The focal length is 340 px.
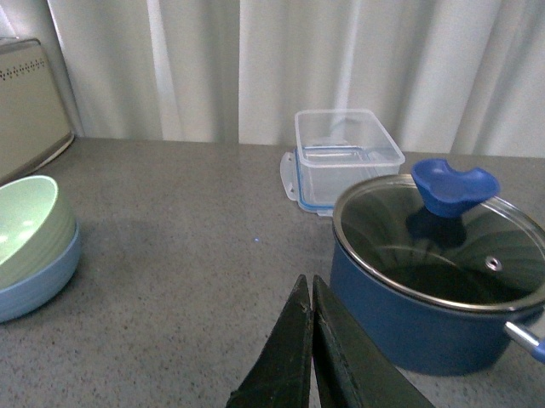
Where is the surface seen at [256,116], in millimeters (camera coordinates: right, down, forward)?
(-29, -165, 611)

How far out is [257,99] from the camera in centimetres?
59.1

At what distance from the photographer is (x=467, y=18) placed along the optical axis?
0.487 metres

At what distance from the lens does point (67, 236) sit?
300mm

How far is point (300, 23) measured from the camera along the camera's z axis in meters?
0.533

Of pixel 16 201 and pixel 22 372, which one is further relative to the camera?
pixel 16 201

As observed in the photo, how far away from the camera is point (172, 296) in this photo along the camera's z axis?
328 millimetres

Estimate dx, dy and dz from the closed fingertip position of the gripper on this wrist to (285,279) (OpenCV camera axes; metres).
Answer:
(0.005, 0.050, 0.246)

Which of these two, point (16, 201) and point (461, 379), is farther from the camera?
point (16, 201)

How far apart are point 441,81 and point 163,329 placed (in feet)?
1.774

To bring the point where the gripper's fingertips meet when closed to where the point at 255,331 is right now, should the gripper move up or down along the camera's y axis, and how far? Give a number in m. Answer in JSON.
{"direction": "down", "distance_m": 0.084}

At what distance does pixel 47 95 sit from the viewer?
0.561m

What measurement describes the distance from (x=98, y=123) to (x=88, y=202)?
24.9 cm

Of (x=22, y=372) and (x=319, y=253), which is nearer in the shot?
(x=22, y=372)

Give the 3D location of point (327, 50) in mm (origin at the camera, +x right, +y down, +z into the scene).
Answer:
(89, -259, 554)

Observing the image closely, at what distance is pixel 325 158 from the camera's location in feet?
1.923

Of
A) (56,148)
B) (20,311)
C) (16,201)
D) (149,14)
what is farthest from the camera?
(56,148)

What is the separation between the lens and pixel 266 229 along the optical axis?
1.373ft

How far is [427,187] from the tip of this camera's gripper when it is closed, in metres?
0.178

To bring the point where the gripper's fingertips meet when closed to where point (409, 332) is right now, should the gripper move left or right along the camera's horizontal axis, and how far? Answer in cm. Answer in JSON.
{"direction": "right", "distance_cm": 8.8}

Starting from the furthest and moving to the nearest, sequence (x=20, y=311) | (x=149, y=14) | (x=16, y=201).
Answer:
(x=149, y=14)
(x=16, y=201)
(x=20, y=311)

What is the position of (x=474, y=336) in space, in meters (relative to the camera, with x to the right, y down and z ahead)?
(0.133, 0.085, 0.222)

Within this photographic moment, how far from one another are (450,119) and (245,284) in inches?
18.41

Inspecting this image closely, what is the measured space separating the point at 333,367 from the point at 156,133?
0.663m

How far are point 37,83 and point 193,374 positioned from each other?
53.4 centimetres

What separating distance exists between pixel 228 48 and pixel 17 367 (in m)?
0.512

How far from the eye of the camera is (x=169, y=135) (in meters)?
0.655
